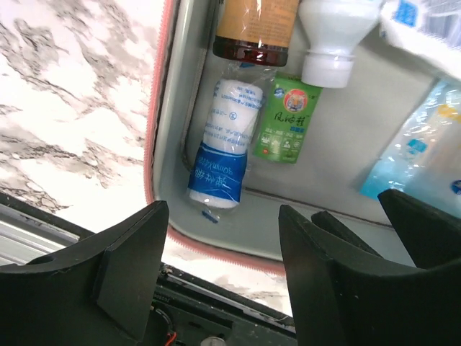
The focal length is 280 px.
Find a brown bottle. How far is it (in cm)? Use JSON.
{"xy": [255, 28], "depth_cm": 14.7}
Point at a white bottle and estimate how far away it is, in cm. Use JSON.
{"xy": [335, 24], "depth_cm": 14.9}
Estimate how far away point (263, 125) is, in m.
0.193
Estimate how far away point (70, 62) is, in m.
0.202
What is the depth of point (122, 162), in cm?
23.8
